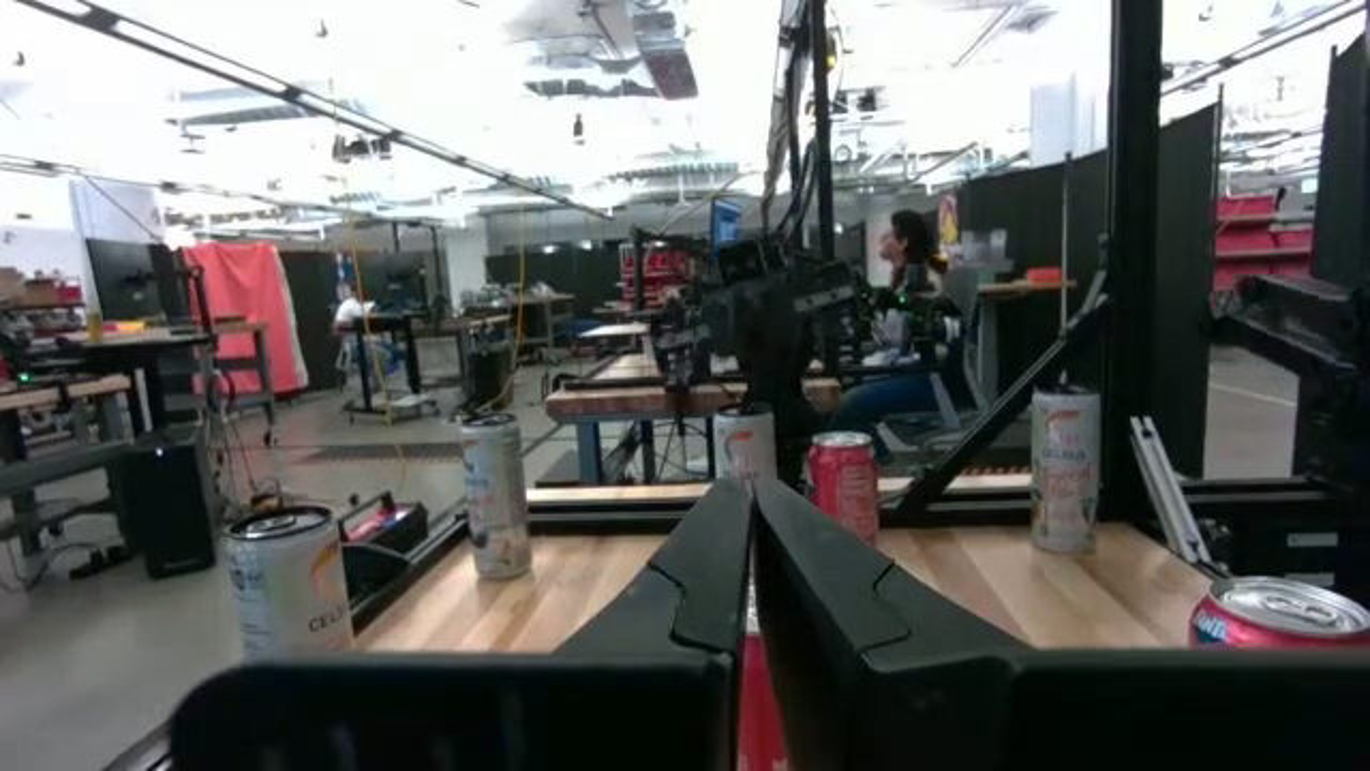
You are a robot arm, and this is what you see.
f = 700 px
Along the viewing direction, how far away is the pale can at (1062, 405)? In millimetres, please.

roughly 634 millimetres

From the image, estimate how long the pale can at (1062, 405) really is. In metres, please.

roughly 0.16 metres

